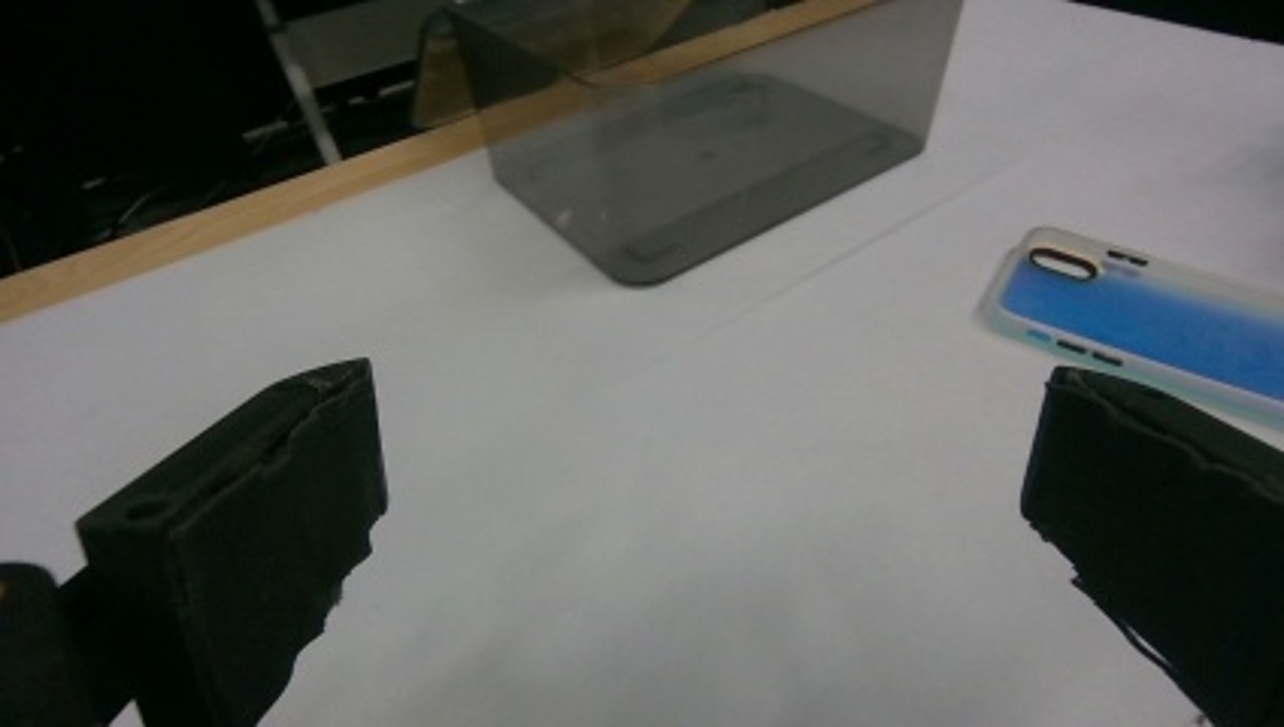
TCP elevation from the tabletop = 117 millimeters.
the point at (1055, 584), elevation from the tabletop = 0 millimeters.
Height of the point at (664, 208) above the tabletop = 41 millimeters.
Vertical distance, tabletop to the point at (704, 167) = 52 millimeters.
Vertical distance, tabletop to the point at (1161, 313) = 0 millimeters.
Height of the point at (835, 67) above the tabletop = 75 millimeters.
